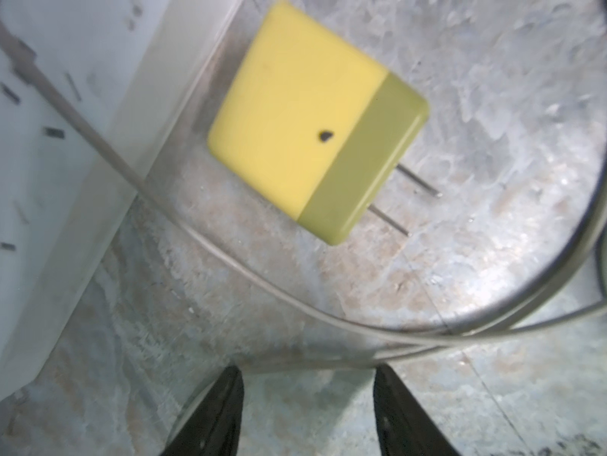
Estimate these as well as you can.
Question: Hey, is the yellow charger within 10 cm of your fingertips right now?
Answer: Yes

